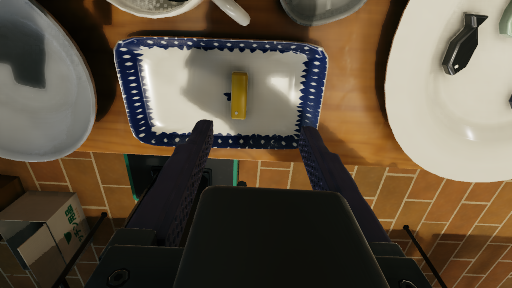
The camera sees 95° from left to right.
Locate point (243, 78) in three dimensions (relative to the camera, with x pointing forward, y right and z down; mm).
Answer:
(223, -12, -62)

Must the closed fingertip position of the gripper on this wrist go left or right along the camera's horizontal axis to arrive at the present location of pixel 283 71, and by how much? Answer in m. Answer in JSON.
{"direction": "right", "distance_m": 0.026}

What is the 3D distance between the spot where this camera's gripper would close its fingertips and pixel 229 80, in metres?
0.091

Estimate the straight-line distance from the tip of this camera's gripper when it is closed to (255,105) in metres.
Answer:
0.085

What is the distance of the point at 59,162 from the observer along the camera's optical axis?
1107 millimetres

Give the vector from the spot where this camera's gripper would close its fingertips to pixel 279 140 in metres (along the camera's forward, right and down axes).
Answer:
(0.094, 0.026, 0.004)

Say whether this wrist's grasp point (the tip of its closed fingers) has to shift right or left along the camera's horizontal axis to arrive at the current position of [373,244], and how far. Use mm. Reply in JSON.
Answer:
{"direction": "right", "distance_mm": 38}

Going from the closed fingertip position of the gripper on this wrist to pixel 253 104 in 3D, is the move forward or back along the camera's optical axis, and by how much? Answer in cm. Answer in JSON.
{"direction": "forward", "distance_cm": 7.8}

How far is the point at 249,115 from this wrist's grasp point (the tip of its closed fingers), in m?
0.087

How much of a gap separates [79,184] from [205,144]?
1.349m

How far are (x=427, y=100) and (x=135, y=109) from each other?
29.2 cm

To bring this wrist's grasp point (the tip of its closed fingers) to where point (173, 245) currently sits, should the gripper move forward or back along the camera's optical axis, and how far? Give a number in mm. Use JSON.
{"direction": "back", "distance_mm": 83}

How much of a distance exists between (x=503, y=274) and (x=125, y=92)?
7.813 feet

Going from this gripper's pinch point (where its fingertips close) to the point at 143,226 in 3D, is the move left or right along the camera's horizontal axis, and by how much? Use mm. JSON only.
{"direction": "left", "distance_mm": 38}

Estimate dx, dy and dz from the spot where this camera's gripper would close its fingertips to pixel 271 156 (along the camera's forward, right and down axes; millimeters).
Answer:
(118, 18, 23)

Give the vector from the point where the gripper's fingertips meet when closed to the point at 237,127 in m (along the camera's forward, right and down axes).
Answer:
(0.090, -0.021, -0.011)

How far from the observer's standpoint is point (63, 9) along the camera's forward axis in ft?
0.693

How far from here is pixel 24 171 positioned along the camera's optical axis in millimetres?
1128

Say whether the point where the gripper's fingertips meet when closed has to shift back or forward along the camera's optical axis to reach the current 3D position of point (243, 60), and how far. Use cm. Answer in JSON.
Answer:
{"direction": "forward", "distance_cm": 5.7}

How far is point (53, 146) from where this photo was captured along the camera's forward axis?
23.5cm
